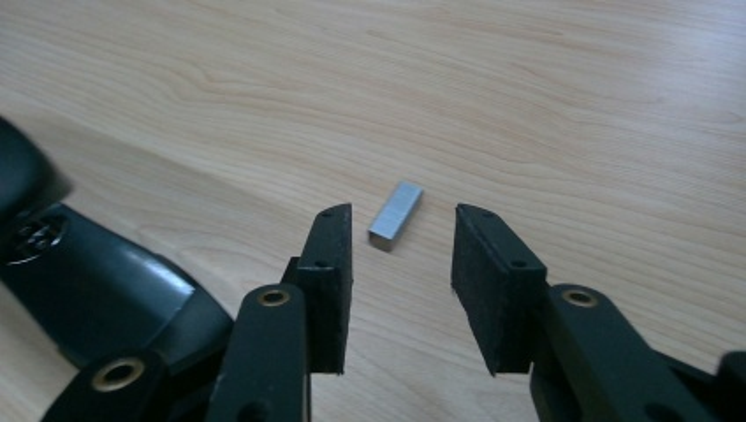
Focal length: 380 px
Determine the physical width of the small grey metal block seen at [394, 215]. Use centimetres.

1.4 centimetres

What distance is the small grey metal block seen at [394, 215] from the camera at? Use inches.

7.1 inches

